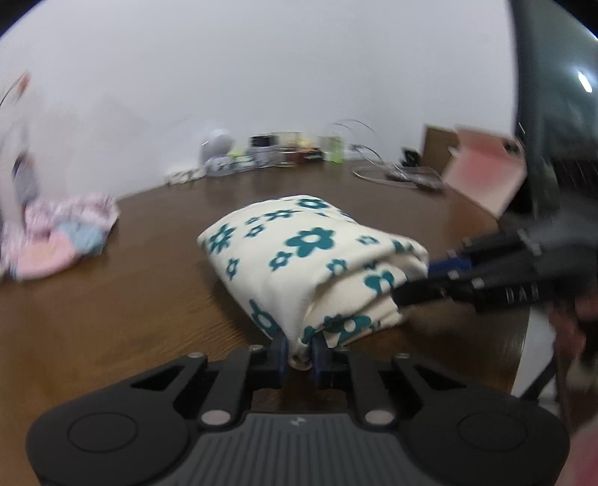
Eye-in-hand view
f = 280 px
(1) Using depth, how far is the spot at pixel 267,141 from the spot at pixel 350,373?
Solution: 80.3 cm
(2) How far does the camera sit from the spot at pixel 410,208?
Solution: 46.0 cm
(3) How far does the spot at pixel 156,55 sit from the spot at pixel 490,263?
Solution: 81.5 cm
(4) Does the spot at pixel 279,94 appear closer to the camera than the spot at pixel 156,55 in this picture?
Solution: Nope
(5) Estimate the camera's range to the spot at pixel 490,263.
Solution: 14.1 cm
